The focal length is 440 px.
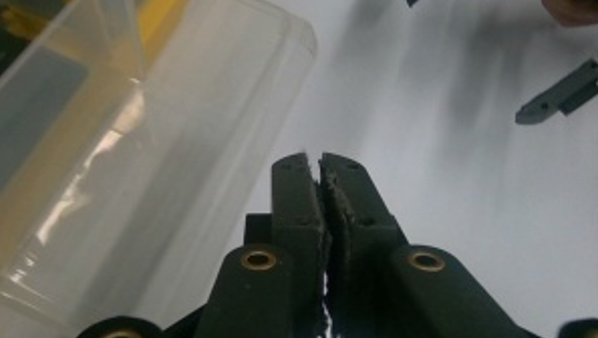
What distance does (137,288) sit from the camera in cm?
20.3

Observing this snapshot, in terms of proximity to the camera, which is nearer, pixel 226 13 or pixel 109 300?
pixel 226 13

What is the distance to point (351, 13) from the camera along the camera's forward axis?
0.307 meters

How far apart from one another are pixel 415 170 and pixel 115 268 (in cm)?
17.2

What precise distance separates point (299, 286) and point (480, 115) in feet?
0.803

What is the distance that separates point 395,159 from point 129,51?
0.157 metres

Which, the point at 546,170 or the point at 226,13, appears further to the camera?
the point at 546,170

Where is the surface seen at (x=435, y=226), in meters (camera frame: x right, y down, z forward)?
(0.076, 0.032, 0.247)

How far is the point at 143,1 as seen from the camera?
0.597ft

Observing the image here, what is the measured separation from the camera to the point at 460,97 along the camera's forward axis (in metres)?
0.291

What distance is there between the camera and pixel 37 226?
0.666 feet

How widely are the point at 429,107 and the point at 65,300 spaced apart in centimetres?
23.2

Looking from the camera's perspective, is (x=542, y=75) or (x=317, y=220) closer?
(x=317, y=220)

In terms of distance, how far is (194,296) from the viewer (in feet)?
0.677

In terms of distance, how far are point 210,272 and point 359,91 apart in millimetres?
145

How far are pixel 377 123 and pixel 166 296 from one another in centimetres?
15.6

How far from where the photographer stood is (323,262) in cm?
8.1

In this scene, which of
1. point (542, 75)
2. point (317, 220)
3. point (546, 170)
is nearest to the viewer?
point (317, 220)

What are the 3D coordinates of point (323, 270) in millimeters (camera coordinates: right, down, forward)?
(4, 19, 81)

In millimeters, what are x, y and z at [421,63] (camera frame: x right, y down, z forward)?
(82, -71, 298)

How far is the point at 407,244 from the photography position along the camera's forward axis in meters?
0.077

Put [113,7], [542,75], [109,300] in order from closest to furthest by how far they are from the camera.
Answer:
[113,7]
[109,300]
[542,75]

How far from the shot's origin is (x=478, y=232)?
0.822 ft
